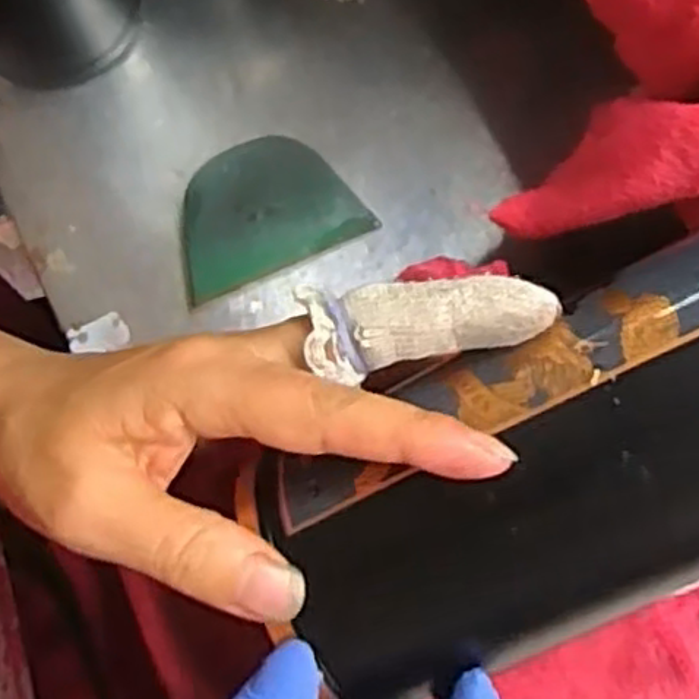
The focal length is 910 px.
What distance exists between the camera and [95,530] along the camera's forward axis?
0.23 metres

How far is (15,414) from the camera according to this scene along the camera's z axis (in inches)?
10.13

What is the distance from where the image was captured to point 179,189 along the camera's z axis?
38.1 centimetres

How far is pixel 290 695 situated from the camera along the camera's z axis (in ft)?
0.77

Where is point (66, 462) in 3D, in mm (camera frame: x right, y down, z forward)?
(-73, 28, 240)

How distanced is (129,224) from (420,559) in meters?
0.20

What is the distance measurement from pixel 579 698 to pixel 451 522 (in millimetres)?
90

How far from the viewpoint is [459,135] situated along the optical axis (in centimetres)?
39.4

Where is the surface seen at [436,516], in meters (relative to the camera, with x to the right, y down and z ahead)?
(0.023, 0.043, 0.262)

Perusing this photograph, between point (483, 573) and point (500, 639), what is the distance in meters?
0.02

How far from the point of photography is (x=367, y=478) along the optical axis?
24.5 centimetres

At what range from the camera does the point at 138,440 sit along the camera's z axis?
0.25 meters

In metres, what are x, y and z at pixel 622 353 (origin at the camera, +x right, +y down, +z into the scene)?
(0.067, -0.001, 0.232)

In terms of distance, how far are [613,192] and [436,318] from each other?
0.09m

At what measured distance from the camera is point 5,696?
0.33 metres

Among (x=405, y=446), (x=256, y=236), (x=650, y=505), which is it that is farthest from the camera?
(x=256, y=236)

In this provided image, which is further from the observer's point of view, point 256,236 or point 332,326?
point 256,236

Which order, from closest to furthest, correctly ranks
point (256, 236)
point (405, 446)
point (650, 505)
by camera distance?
point (405, 446) < point (650, 505) < point (256, 236)

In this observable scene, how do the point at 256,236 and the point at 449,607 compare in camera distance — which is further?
the point at 256,236

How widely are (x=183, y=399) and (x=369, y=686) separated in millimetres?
89

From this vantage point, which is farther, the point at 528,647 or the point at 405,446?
the point at 528,647

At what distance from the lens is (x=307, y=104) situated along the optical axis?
0.39 meters

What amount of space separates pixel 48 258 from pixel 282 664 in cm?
21.1
